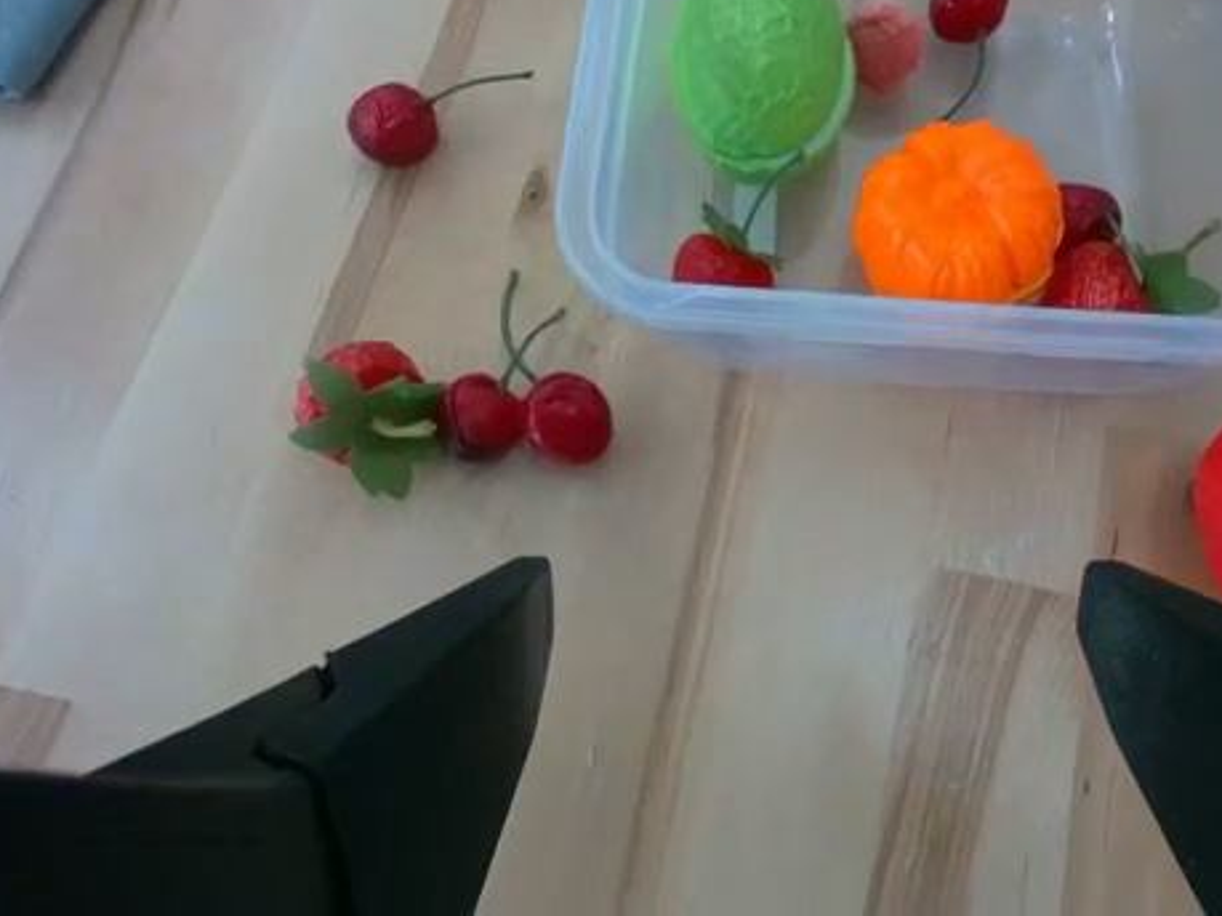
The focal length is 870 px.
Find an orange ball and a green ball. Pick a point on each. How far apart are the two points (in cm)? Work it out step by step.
Orange ball: at (954, 211), depth: about 20.7 cm
Green ball: at (762, 51), depth: about 21.1 cm
Offset in the image plane: about 6.1 cm
Depth offset = 21.1 - 20.7 = 0.4 cm
Total distance = sqrt(offset in the image plane^2 + depth offset^2) = sqrt(6.1^2 + 0.4^2) = 6.1 cm
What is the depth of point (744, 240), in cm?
22.7
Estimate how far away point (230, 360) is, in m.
0.238
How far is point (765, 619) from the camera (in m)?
0.216
